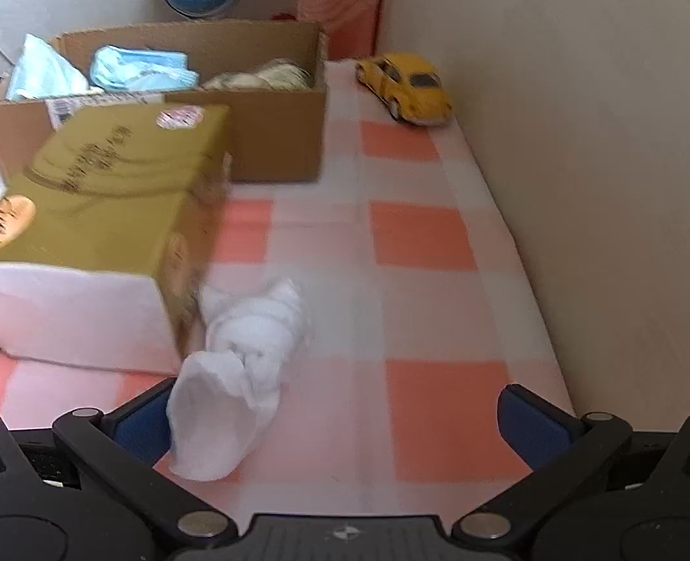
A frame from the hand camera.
Input: Which sits in front relative to the camera, the spot at pixel x=144, y=40 or the spot at pixel x=449, y=452?
Output: I'd say the spot at pixel x=449, y=452.
Input: How far back is the yellow toy car at x=407, y=88 relative to the spot at pixel x=653, y=456, as seen by the camera?
Output: Something like 0.276 metres.
